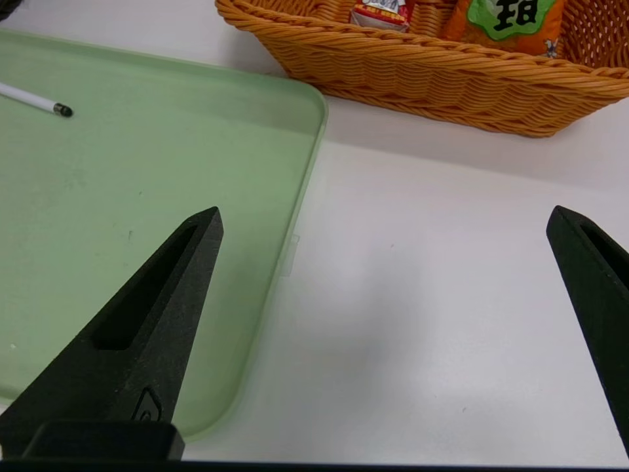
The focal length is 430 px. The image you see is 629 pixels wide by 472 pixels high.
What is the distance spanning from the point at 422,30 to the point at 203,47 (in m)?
0.194

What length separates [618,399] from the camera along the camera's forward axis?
0.080 metres

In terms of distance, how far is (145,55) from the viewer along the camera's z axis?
0.363m

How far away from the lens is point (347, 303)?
0.269 meters

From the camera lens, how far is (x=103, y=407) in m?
0.064

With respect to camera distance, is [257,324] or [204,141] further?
[204,141]

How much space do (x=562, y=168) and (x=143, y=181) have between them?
0.312 metres

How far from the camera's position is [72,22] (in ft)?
1.331

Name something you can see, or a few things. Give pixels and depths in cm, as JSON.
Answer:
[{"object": "orange basket", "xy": [448, 84], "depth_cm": 28.5}, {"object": "tray", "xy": [88, 230], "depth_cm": 29.9}]

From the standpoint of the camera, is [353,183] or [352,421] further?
[353,183]

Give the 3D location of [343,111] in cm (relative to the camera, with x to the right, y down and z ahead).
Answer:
(2.4, -10.1, 34.4)

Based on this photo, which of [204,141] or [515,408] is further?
[204,141]

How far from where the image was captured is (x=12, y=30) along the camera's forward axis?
0.384 metres

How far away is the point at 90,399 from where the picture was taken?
65mm

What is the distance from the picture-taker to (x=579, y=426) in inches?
8.98

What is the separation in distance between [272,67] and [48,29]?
0.211 meters

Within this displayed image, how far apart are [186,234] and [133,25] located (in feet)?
1.236

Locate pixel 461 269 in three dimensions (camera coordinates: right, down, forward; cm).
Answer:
(9.8, 2.2, 27.6)
